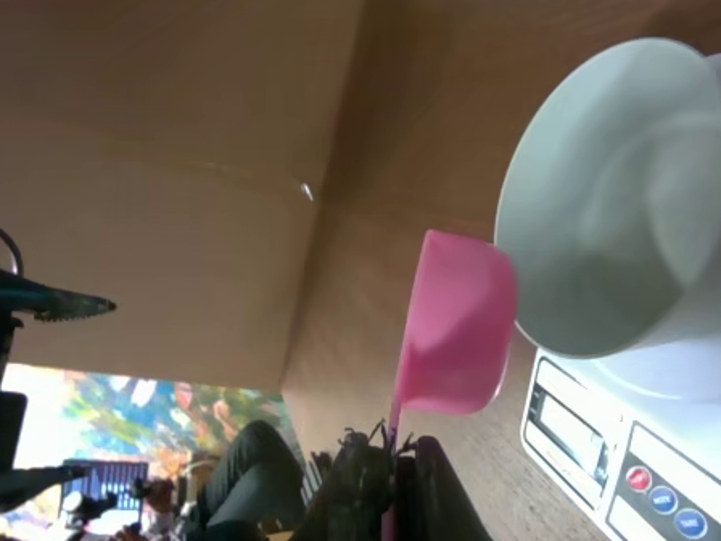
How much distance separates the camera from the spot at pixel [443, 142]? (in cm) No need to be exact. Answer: 52 centimeters.
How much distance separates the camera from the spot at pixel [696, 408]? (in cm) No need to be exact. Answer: 20 centimeters.
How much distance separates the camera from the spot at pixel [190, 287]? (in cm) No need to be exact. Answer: 98 centimeters.
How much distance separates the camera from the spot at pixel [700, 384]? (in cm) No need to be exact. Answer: 19 centimeters.
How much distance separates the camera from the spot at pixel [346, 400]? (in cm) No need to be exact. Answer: 66 centimeters.
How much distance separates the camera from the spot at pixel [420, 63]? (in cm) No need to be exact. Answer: 62 centimeters.
